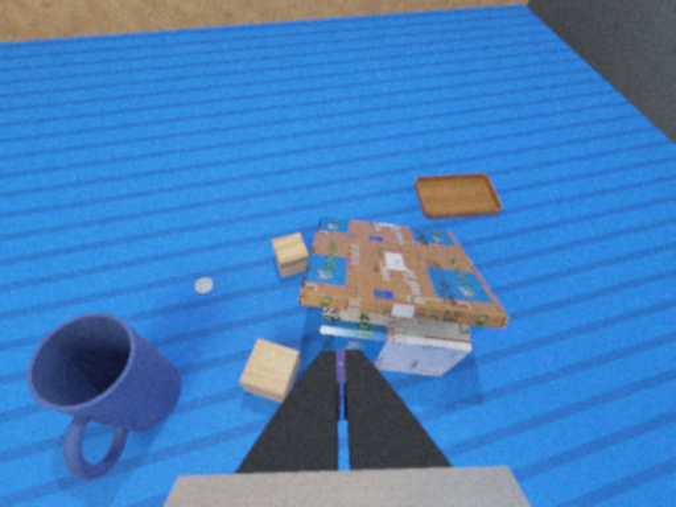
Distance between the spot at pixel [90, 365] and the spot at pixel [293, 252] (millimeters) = 205
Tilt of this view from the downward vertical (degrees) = 32
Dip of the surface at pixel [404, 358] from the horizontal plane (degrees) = 90
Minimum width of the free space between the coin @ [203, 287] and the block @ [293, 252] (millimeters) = 73
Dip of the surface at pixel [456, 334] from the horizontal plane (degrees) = 0
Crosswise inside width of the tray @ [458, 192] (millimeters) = 62
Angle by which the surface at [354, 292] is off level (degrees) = 32
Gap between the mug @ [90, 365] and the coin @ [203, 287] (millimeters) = 74
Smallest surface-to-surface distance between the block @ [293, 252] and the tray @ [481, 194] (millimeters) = 166
